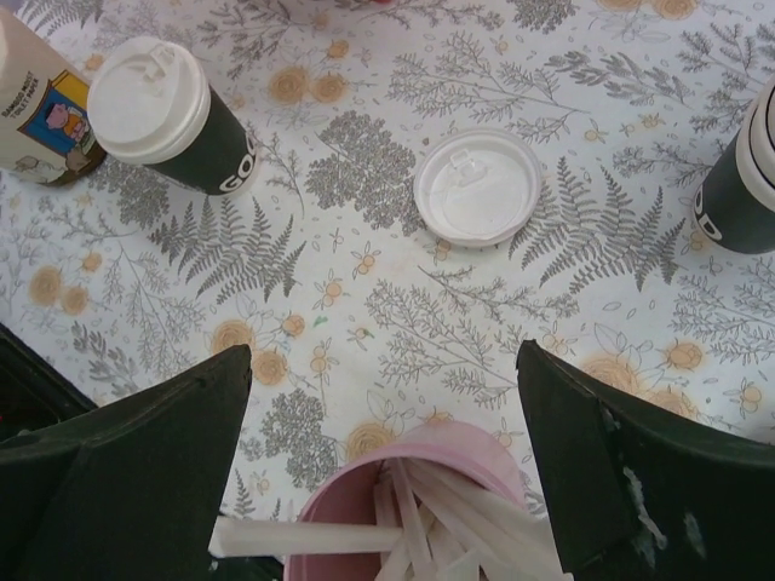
Consider two statements: the round white lid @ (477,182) is to the right of the cup, and the round white lid is to the left of the cup. Which statement fails, the second claim or the first claim?
the second claim
If this photo were flipped left to right, would the cup appear to the right or left of the round white lid?
right
